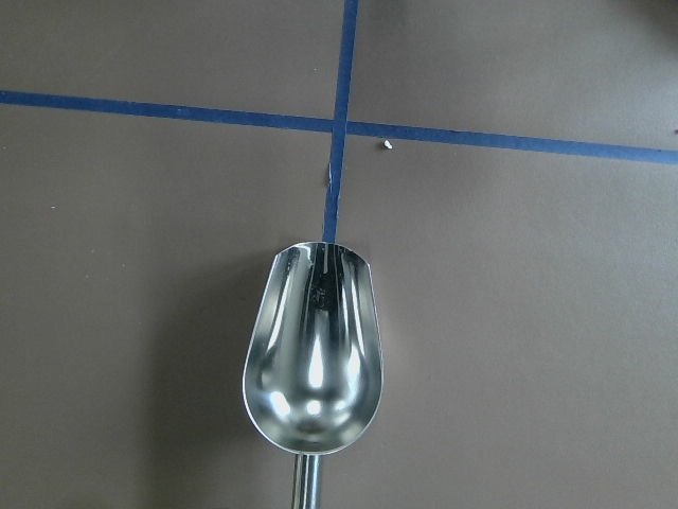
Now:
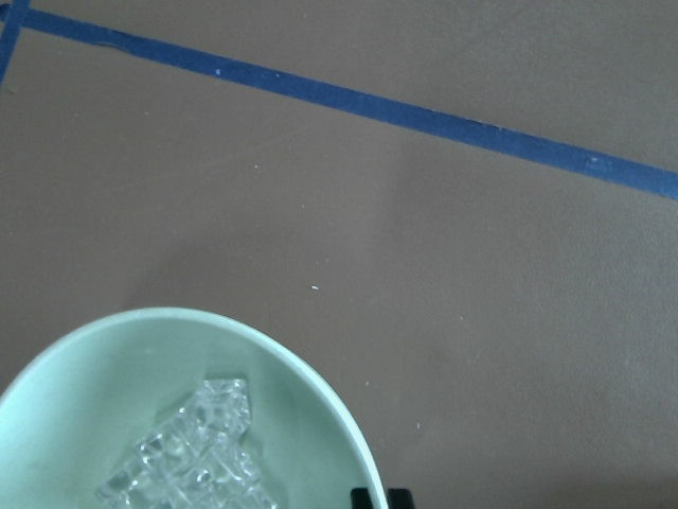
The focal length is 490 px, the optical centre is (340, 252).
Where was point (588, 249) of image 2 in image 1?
[186, 156]
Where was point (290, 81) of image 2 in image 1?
[12, 95]
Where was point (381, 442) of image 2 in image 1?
[106, 279]
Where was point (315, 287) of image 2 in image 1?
[53, 207]
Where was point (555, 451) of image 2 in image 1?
[191, 260]
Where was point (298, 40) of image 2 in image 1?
[10, 71]
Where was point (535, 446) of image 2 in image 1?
[181, 260]
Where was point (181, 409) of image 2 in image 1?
out of view
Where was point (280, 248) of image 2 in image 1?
[28, 190]
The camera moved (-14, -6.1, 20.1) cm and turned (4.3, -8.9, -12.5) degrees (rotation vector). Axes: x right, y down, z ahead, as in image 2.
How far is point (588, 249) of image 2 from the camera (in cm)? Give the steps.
Same point in image 1: (186, 156)
Lens distortion: small
Without the rotation = (186, 156) rotated by (-4.3, 8.9, 12.5) degrees = (286, 174)
Disparity in x = 286 - 588 = -302 px
Pixels from centre = 286 - 340 = -54 px
Depth = (focal length * move right - pixels from centre * move ahead) / disparity = (490 * (-14) - (-54) * 20.1) / (-302) = (-6860 - (-1085.4)) / (-302) = -5774.6 / (-302) = 19.1 cm
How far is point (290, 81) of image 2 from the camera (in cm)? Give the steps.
Same point in image 1: (12, 95)
Lens distortion: small
Without the rotation = (12, 95) rotated by (-4.3, 8.9, 12.5) degrees = (151, 93)
Disparity in x = 151 - 290 = -139 px
Pixels from centre = 151 - 340 = -189 px
Depth = (focal length * move right - pixels from centre * move ahead) / disparity = (490 * (-14) - (-189) * 20.1) / (-139) = (-6860 - (-3798.9)) / (-139) = -3061.1 / (-139) = 22.0 cm
